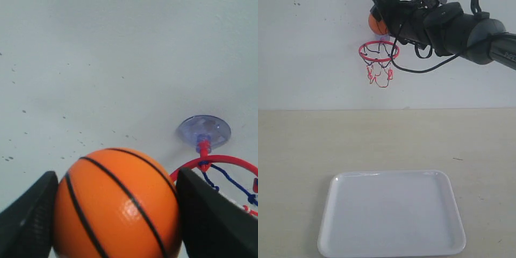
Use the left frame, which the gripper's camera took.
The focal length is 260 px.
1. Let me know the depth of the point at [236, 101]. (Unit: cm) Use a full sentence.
The point at [236, 101] appears at a camera distance of 18.9cm.
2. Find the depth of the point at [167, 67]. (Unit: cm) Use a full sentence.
Measured from the camera, the point at [167, 67] is 17.9cm away.
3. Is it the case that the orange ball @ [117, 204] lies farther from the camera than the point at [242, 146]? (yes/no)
no
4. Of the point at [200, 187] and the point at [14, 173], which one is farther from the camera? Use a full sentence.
Between the point at [200, 187] and the point at [14, 173], the one that lies farther from the camera is the point at [14, 173].
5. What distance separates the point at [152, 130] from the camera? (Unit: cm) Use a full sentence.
The point at [152, 130] appears at a camera distance of 22.5cm.
